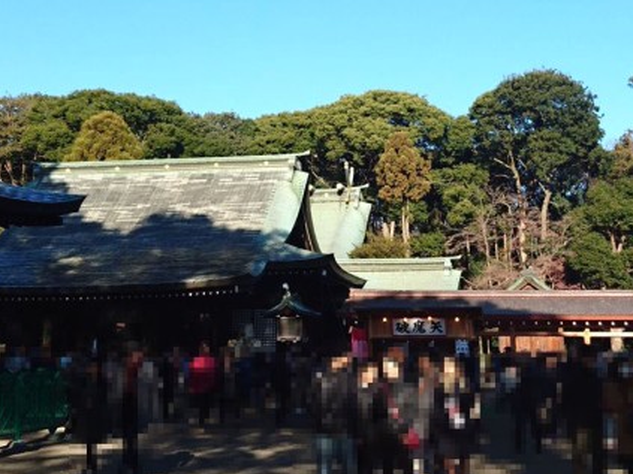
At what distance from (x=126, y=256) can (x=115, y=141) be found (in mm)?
23542

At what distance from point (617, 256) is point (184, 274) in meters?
31.3

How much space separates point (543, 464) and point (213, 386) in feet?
24.9

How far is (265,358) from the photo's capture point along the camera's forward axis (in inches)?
848

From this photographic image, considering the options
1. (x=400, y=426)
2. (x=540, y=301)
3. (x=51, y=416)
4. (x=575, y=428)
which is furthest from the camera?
(x=540, y=301)

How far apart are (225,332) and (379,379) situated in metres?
15.2

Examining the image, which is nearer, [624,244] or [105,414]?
[105,414]

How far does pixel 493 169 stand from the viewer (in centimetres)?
5749

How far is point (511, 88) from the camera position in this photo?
5655cm

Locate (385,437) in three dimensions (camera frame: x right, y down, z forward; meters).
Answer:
(0.59, 1.69, 8.37)

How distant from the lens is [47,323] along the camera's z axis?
22663 mm

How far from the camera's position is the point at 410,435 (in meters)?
8.54

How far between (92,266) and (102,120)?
24.6 meters

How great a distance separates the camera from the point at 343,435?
8373 mm

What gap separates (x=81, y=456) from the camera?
42.1ft

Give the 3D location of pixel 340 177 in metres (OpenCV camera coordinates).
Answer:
(1.50, -3.73, 59.19)

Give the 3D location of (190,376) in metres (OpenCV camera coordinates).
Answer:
(-2.35, 2.58, 18.51)

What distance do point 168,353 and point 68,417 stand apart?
18.3 ft

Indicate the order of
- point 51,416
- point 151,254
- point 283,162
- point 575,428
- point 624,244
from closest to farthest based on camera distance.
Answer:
point 575,428 < point 51,416 < point 151,254 < point 283,162 < point 624,244

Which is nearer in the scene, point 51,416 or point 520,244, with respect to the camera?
point 51,416

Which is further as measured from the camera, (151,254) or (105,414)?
(151,254)

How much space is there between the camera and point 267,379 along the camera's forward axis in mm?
19856

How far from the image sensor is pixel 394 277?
4058 cm
